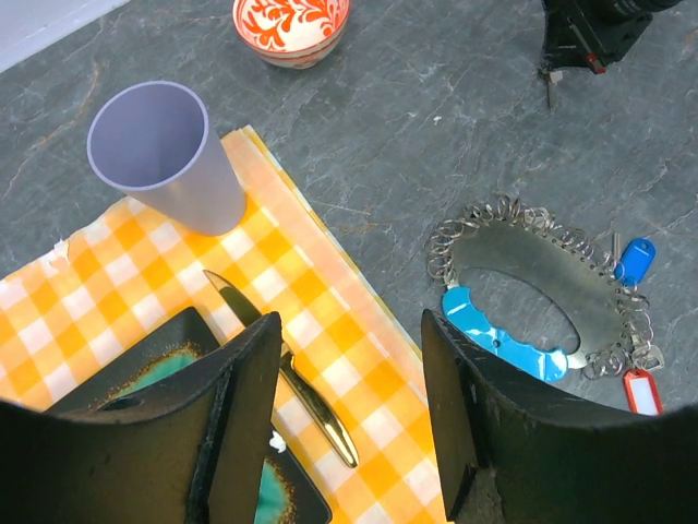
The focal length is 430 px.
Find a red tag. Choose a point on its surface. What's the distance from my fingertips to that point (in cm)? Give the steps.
Where the fingertips would meet: pixel (350, 316), depth ≈ 14.9 cm
Red tag: pixel (638, 381), depth ≈ 34.3 cm
Ahead = object depth − fingertip depth = 34.3 − 14.9 = 19.4 cm
Right of the fingertips ≈ 23.2 cm
Down from the fingertips ≈ 7.7 cm
Straight-line distance = √(ahead² + right² + down²) = √(19.4² + 23.2² + 7.7²) = 31.2 cm
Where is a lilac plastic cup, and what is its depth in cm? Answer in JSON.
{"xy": [154, 144], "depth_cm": 34.2}
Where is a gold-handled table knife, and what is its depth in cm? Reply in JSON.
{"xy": [238, 302], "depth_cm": 38.4}
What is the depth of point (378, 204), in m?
0.406
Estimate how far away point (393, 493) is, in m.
0.331
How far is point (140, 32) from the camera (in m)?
0.488
